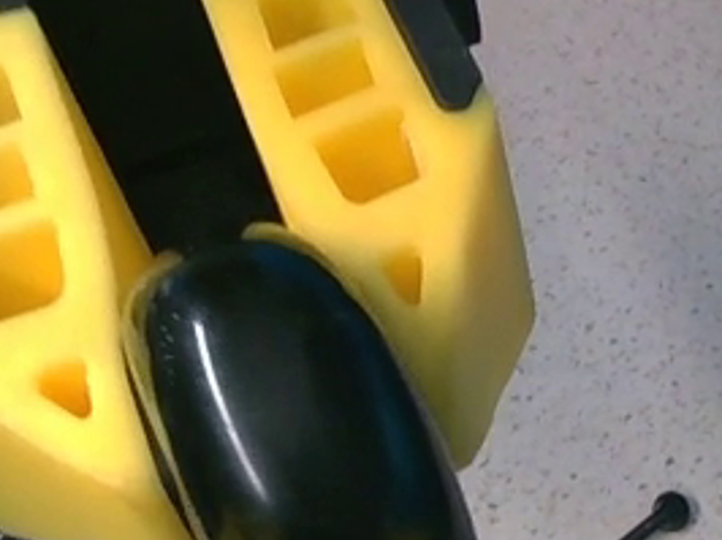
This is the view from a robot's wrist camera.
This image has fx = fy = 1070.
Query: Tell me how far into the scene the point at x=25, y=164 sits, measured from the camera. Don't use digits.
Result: One hundred twenty-two millimetres
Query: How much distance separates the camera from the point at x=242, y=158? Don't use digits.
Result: One hundred seventy-one millimetres
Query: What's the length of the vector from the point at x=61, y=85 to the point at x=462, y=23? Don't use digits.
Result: Sixty-nine millimetres
